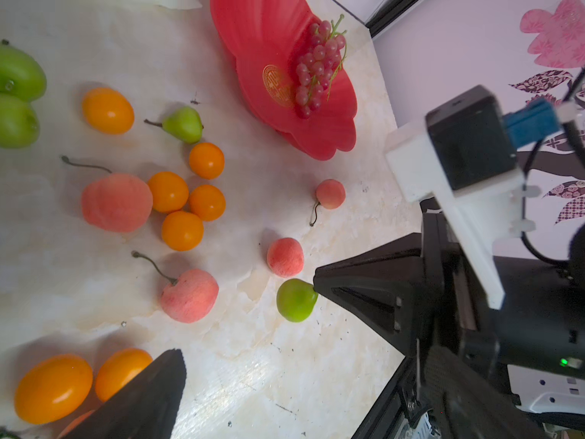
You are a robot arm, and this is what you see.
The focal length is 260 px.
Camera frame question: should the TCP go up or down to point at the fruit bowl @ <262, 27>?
up
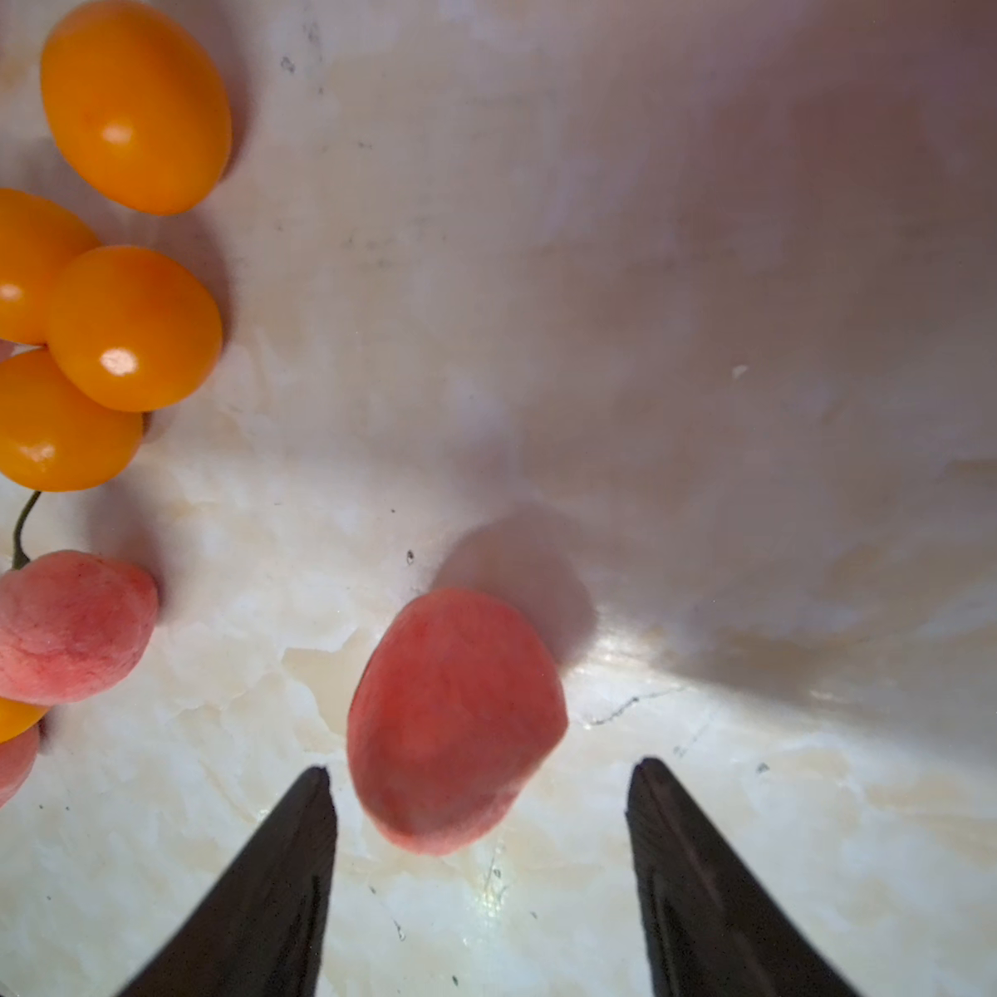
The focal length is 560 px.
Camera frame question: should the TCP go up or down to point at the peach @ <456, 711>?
up
